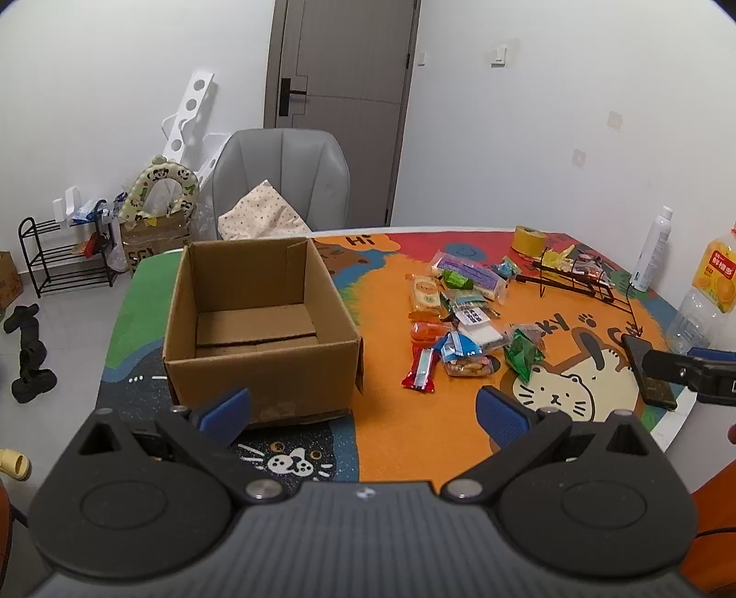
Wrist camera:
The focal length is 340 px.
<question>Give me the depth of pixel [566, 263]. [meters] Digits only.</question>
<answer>0.672</answer>
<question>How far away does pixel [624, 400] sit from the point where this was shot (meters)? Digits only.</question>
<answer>0.363</answer>
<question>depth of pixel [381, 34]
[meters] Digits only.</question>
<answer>1.586</answer>
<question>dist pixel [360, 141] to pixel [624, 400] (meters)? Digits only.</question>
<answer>2.026</answer>
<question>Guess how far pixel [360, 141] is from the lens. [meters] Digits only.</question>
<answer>1.973</answer>
